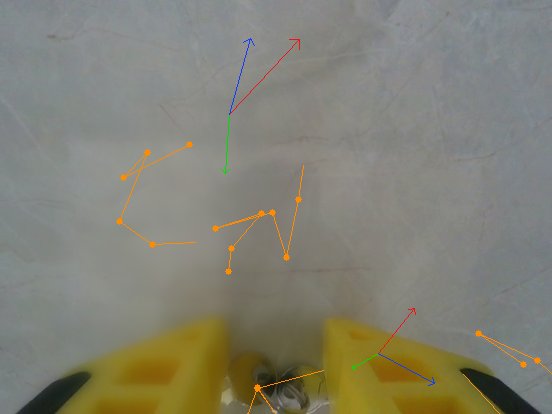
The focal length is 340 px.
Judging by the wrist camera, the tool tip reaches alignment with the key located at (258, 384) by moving down.
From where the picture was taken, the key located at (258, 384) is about 92 millimeters away.
